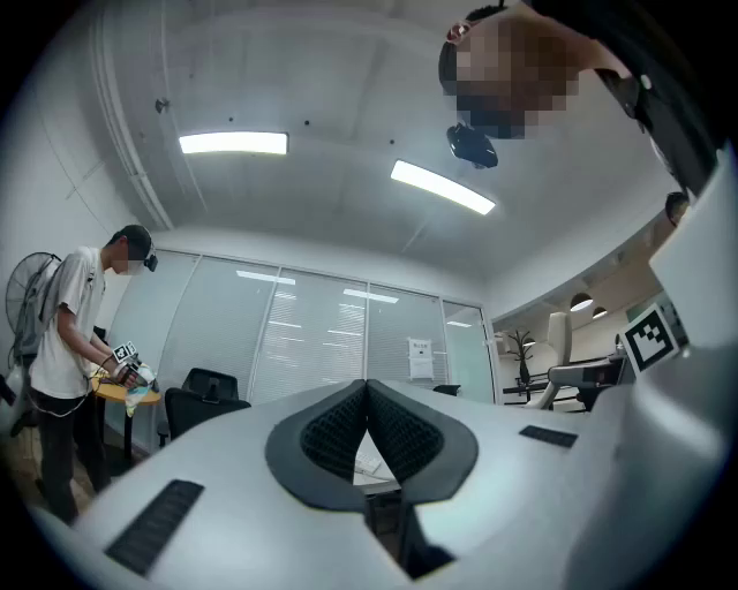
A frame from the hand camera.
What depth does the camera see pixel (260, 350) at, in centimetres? Roughly 149.3 centimetres.
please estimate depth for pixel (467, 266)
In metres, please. It's roughly 2.975 metres from the lens.
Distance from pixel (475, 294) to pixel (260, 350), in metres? About 3.229 metres.
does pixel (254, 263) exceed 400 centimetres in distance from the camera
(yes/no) No.
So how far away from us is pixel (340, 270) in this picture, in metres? The depth is 2.150 metres.
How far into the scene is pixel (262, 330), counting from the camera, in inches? About 61.9 inches.
